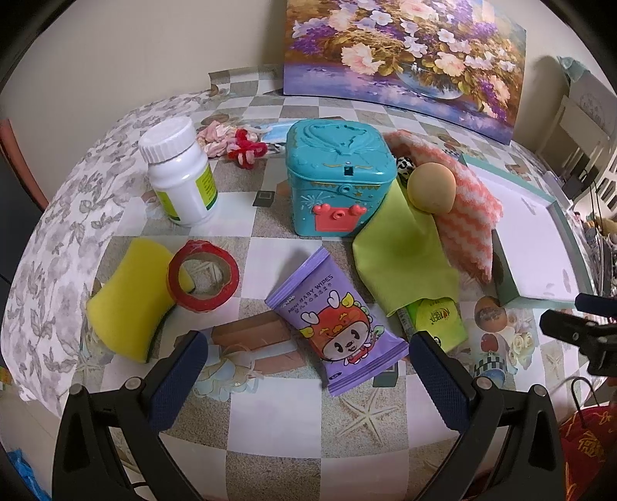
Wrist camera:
farther one between pixel (455, 168) and the purple baby wipes pack at (336, 318) = pixel (455, 168)
depth at pixel (270, 113) (centimetres) = 34.8
shallower of pixel (488, 359) and pixel (415, 160) = pixel (488, 359)
pixel (294, 295) depth estimate (centimetres) = 17.8
